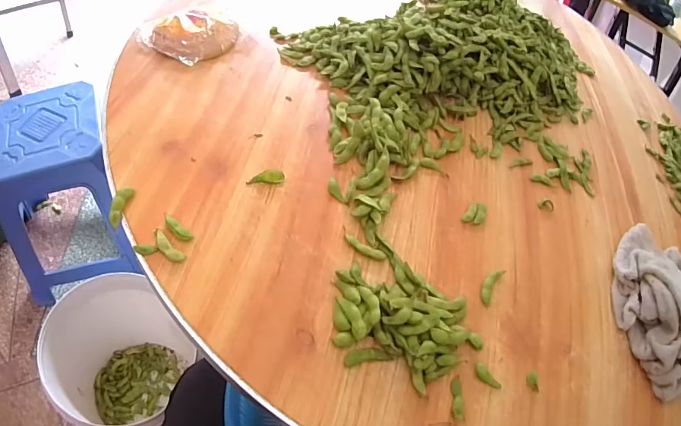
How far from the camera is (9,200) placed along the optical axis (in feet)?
2.646

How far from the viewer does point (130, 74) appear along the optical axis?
58.2 cm

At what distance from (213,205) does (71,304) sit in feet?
1.869

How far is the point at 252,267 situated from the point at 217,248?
4.1cm

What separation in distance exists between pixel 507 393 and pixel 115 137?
529mm

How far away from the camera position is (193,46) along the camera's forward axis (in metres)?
0.608

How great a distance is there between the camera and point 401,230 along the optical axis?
0.513 m

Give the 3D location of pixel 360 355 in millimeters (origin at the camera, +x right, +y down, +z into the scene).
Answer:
(22, 129, 415)

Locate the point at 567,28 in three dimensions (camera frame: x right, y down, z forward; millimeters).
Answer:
(563, -424, 952)

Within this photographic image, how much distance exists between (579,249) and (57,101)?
3.481 feet

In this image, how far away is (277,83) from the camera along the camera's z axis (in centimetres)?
62.2

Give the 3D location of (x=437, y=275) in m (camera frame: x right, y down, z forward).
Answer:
(0.105, 0.065, 0.485)

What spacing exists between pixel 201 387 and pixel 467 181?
17.24 inches

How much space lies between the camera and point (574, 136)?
701 millimetres

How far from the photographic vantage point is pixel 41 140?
0.831 m

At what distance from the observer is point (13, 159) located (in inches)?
31.21

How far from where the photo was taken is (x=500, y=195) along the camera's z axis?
575 millimetres
